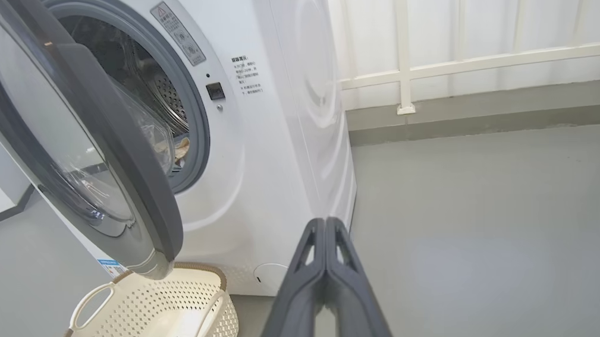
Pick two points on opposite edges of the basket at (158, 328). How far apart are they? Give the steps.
Actual size ≈ 30.6 cm
Edge pixels: (68, 328), (238, 328)
Size in pixels = 238 − 68 = 170 px
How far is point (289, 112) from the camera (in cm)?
39.1
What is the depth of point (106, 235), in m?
0.47
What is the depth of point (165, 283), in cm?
61.1
